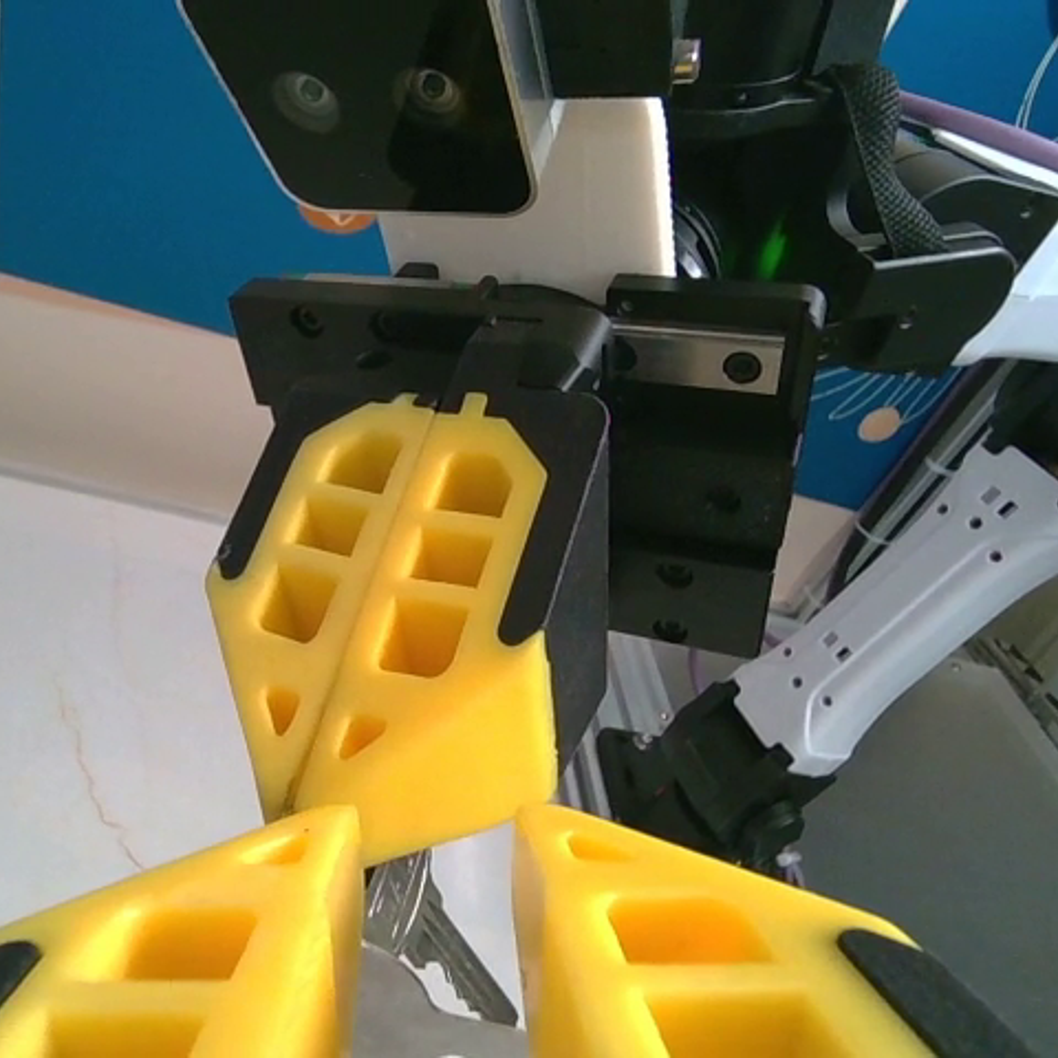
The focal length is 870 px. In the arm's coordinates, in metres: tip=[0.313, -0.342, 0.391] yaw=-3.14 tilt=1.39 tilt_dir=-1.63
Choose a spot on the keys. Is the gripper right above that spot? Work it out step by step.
Keys: pixel (419, 937)
Where the gripper would land: below the picture
Gap right in the picture: about 0.010 m
Gap up in the picture: about 0.012 m
Picture right, in the arm's axes = (cos(yaw), sin(yaw)) = (cos(-3.14), sin(-3.14)) = (-1.000, -0.002)
Picture up, in the arm's axes = (-sin(yaw), cos(yaw)) = (0.002, -1.000)
Move = gap right * picture right + gap up * picture up = 0.010 * (-1.000, -0.002) + 0.012 * (0.002, -1.000) = (-0.010, -0.012) m
Target = tip + move = (0.313, -0.342) + (-0.010, -0.012) = (0.303, -0.354) m
Distance to move = sqrt((-0.010)^2 + (-0.012)^2) = 0.016 m
Lined up (within 0.02 m)? 0.016 < 0.02, so yes
